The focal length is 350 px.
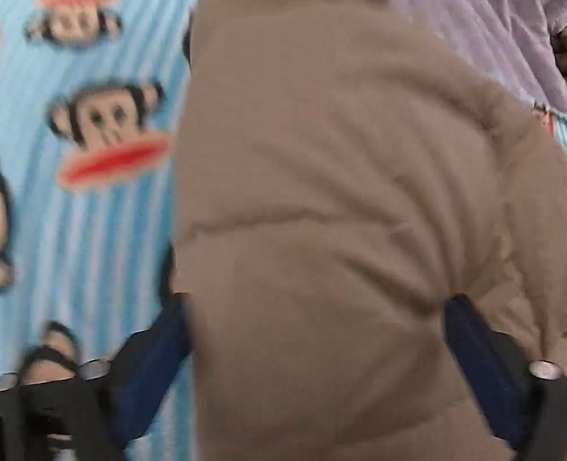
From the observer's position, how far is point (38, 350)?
14.3 cm

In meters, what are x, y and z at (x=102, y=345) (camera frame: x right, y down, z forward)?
(-0.094, 0.060, 0.159)

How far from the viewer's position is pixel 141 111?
0.20m

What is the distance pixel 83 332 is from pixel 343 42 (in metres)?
0.19

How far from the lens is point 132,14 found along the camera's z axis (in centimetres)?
20.8

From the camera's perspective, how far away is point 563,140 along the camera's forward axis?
0.44 metres

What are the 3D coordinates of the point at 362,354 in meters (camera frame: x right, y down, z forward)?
(0.026, 0.043, 0.114)

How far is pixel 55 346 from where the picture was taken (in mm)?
148

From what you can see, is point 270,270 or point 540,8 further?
point 540,8

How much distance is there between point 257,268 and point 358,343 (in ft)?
0.14

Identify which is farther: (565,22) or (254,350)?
(565,22)

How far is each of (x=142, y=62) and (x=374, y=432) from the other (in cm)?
24.2

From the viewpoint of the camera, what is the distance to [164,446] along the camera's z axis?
0.515ft

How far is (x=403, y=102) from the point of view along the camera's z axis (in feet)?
0.42

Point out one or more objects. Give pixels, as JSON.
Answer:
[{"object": "tan puffer jacket", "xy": [351, 211]}]

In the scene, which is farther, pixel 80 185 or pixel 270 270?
pixel 80 185

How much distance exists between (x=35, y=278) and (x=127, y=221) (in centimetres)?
6.2

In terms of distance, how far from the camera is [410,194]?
0.408 ft
